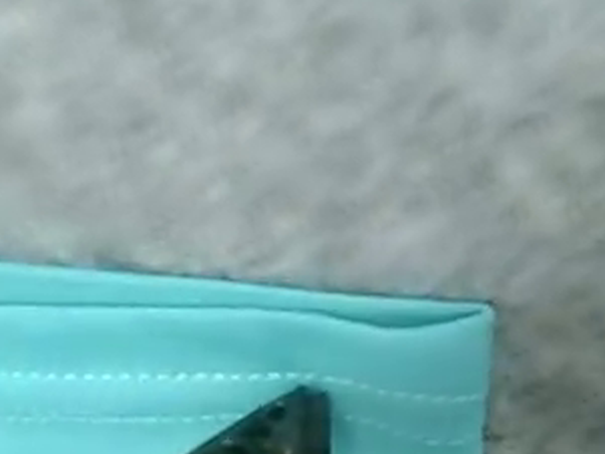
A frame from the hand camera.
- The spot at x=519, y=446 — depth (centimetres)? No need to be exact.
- 12cm.
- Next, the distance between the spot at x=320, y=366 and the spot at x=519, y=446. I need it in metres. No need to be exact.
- 0.03m.
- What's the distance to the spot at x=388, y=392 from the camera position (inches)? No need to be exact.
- 5in.
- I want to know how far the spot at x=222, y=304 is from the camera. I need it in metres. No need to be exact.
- 0.12m.
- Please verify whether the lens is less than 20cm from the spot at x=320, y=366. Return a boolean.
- True
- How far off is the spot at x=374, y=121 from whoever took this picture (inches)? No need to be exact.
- 4in.
